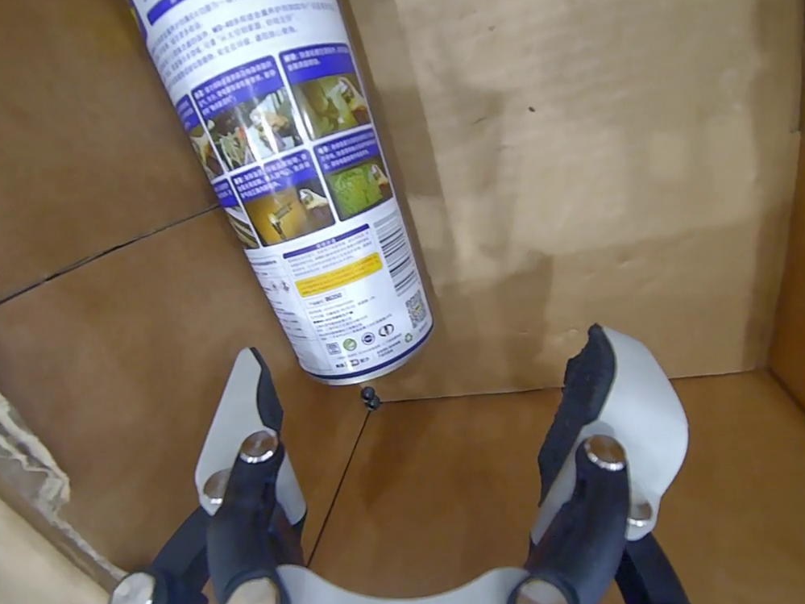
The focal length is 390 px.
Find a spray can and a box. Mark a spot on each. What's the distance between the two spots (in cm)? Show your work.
Spray can: pixel (290, 152), depth ≈ 11.7 cm
Box: pixel (596, 135), depth ≈ 14.8 cm
Offset in the image plane ≈ 11.4 cm
Depth offset = 14.8 - 11.7 = 3.1 cm
Straight-line distance = √(offset in the image plane² + depth offset²) = √(11.4² + 3.1²) = 11.8 cm
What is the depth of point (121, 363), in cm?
10.8
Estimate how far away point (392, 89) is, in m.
0.154
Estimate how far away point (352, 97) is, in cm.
12.1
